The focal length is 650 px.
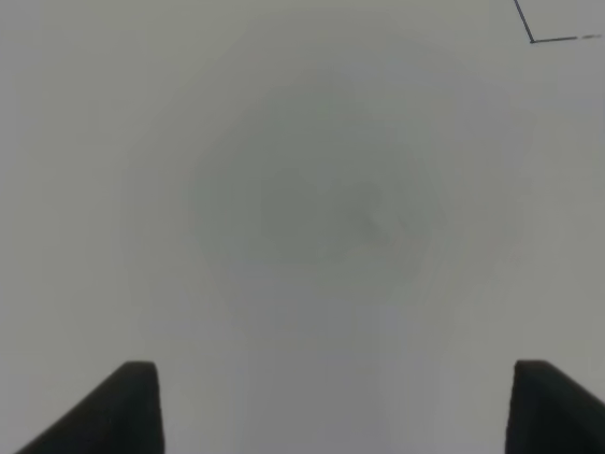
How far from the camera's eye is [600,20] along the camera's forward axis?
0.496 m

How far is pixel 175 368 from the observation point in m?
0.359

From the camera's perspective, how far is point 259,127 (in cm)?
45.3

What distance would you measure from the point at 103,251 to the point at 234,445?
0.146 meters

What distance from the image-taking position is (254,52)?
1.626 ft

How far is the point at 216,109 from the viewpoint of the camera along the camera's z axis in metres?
0.464

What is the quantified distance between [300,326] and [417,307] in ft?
0.221

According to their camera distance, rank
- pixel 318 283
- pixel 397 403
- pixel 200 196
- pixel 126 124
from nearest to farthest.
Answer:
pixel 397 403, pixel 318 283, pixel 200 196, pixel 126 124

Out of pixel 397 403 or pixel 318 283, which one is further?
pixel 318 283

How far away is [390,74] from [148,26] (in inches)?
7.65

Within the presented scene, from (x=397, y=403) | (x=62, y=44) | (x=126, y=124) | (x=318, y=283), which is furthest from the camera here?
(x=62, y=44)

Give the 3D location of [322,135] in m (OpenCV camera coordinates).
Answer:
(0.014, -0.063, 0.447)

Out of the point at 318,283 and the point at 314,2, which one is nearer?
the point at 318,283

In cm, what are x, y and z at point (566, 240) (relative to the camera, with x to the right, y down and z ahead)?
(15.8, 0.8, 39.1)

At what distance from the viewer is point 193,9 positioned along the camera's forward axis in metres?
0.525

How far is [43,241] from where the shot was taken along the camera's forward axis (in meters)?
0.408

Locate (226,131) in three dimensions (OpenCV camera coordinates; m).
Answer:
(-0.053, -0.066, 0.452)

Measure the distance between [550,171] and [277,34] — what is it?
22.8 centimetres

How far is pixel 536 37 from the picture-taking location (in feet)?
1.608

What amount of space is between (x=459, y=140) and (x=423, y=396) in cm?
18.0

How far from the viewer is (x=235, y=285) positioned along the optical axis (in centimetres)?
38.5

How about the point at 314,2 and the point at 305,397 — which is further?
the point at 314,2

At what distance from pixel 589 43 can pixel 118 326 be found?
1.267ft
